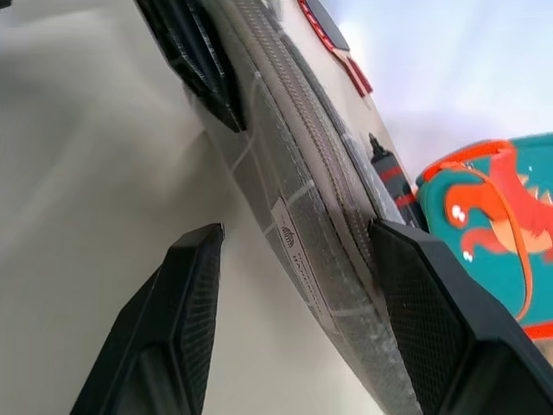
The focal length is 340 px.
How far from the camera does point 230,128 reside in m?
0.122

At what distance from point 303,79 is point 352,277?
59 mm

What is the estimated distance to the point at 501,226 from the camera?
1.307 feet

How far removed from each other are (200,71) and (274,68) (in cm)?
2.8

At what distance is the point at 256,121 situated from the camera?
10.7cm

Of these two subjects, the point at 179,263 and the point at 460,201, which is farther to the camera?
the point at 460,201

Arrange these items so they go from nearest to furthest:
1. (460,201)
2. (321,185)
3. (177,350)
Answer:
(177,350)
(321,185)
(460,201)

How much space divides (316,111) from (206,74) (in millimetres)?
40

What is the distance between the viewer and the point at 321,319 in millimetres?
115

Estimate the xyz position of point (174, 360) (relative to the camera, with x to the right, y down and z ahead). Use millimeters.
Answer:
(-17, 27, 60)

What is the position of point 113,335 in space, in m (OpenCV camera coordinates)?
(-0.028, 0.023, 0.062)

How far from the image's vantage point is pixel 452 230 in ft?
1.348

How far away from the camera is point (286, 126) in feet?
0.316

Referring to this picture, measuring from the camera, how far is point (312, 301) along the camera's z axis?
0.373 feet

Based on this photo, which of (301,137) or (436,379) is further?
(301,137)

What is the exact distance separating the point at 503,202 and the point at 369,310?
0.387 m

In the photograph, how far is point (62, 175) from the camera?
0.447 ft

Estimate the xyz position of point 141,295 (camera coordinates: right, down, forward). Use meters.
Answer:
(-0.026, 0.018, 0.068)

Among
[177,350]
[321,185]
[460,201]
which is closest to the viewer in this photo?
[177,350]

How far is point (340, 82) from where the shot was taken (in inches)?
22.02

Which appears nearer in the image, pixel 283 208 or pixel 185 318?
pixel 185 318

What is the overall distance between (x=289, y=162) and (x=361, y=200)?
0.023 m

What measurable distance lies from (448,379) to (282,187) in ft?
0.207
